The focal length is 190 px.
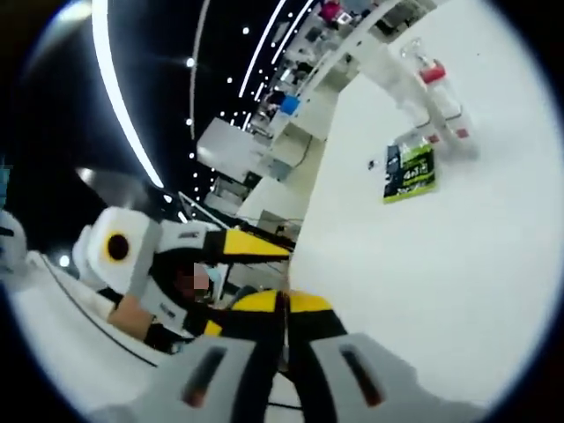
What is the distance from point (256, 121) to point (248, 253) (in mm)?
5318

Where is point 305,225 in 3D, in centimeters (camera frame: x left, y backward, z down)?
(-7.1, -58.7, 5.0)

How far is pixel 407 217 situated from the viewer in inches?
9.50

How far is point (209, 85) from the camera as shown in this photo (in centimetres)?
325.9

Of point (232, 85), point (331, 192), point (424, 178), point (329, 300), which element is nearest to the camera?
point (424, 178)

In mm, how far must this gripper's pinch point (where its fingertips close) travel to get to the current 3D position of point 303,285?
340

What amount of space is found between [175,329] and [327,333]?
12.0cm

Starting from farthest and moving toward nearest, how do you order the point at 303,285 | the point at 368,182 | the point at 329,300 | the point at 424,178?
the point at 303,285, the point at 368,182, the point at 329,300, the point at 424,178

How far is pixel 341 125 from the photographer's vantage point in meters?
0.657

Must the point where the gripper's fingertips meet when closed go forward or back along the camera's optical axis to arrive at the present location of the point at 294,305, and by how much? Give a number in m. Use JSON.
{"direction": "back", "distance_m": 0.044}

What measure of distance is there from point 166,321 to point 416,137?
1.459 ft

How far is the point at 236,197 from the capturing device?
513.1 cm

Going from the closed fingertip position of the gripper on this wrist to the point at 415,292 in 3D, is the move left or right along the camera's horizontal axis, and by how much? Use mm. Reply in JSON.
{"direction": "right", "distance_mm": 159}

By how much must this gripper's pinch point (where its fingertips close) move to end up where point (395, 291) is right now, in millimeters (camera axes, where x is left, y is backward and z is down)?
(-145, -77, 59)

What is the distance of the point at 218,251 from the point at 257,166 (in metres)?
4.555

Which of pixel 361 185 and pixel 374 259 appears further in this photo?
pixel 361 185

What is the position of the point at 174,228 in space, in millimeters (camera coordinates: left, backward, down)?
(102, -153, 18)

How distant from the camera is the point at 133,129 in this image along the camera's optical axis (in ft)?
5.085

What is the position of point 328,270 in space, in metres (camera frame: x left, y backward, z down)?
(-0.097, -0.375, 0.133)

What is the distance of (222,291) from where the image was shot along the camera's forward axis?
0.544 meters

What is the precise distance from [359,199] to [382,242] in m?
0.135

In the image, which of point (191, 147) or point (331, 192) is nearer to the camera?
point (331, 192)

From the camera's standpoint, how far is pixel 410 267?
0.201 metres

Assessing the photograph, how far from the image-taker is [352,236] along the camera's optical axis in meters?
0.355

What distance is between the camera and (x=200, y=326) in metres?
0.109

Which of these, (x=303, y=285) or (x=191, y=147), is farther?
(x=191, y=147)

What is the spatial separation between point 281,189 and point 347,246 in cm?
181.9
